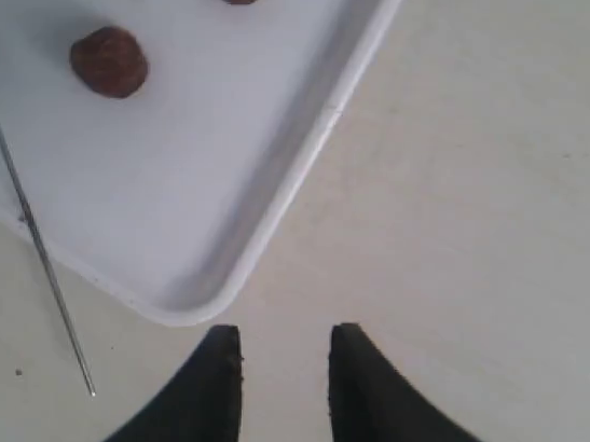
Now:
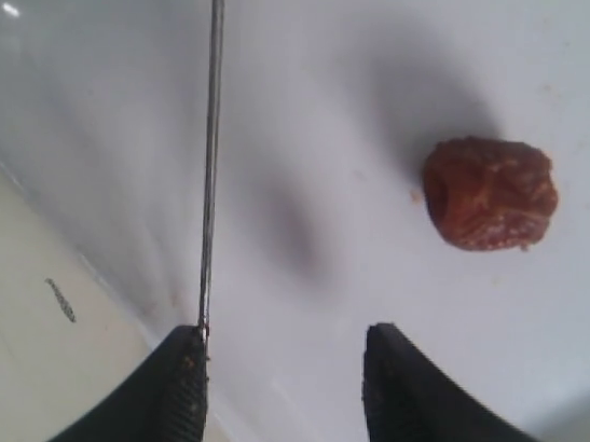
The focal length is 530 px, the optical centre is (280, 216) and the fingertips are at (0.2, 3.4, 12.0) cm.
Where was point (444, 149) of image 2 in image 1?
[75, 46]
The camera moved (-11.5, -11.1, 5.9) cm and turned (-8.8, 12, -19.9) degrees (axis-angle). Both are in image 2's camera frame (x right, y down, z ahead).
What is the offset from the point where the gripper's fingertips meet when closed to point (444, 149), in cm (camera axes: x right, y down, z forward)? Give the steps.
In image 1: (75, 46)
Lens distortion: small
Without the rotation = (75, 46) rotated by (8.8, -12, 19.9) degrees = (16, -166)
Disparity in x = 16 - 444 = -428 px
Pixels from centre = 16 - 280 = -264 px
Depth = (focal length · move right - pixels from centre · move ahead) / disparity = (530 · (-11.5) - (-264) · 5.9) / (-428) = (-6095 - (-1557.6)) / (-428) = -4537.4 / (-428) = 10.6 cm
Right of the camera = (x - centre x) · depth / focal length = (444 - 280) · 10.6 / 530 = 3.3 cm
Down from the camera = (y - centre y) · depth / focal length = (149 - 216) · 10.6 / 530 = -1.3 cm
From the fingertips = (right, down, depth) - fingertips = (3.3, -1.3, 10.6) - (0.2, 3.4, 12.0) = (3.1, -4.7, -1.4) cm
Is that point where the fingertips would close? no
